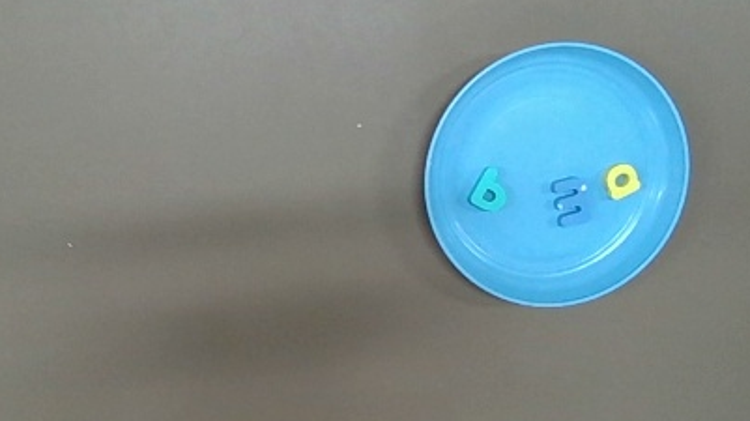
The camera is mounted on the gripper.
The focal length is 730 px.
<question>Check whether the width of the blue plate is under 300 millimeters.</question>
<answer>yep</answer>
<question>From where this photo was taken, how far away is the blue plate? A rough figure will do.</question>
<answer>about 548 millimeters</answer>
